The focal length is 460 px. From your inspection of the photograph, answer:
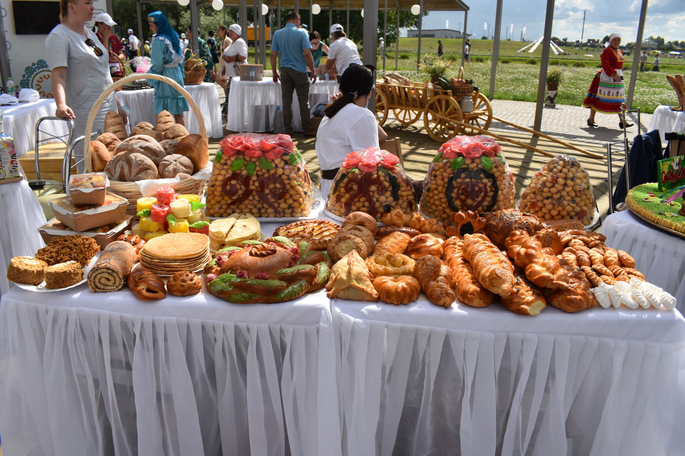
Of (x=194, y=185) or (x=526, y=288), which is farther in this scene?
(x=194, y=185)

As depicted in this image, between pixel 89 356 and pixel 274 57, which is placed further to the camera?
pixel 274 57

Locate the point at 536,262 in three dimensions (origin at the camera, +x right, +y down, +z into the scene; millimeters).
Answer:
(640, 112, 1521)

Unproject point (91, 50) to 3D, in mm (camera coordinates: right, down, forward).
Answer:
(-1850, -1309, 3398)

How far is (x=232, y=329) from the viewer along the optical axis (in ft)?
4.96

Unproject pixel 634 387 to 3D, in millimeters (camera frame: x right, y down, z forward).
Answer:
(924, 505, 1456)

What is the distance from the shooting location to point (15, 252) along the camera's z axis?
2658 millimetres

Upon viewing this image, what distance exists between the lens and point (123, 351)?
1.57 m

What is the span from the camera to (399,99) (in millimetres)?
8055

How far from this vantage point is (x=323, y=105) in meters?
7.47

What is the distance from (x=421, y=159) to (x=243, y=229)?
16.1ft

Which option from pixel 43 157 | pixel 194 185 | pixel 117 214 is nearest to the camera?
pixel 117 214

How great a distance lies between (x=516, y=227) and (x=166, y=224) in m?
1.42

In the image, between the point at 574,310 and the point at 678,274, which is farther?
the point at 678,274

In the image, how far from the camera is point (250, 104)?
7.48 m

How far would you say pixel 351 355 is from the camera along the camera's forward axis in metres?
1.50

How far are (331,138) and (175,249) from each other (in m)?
1.65

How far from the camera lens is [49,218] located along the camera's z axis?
2.90 metres

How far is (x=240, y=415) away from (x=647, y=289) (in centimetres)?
143

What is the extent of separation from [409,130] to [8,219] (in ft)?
23.2

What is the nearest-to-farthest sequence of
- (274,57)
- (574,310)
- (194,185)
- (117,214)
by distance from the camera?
(574,310) < (117,214) < (194,185) < (274,57)

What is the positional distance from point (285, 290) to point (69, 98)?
2998 mm

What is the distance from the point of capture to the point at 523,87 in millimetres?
19188
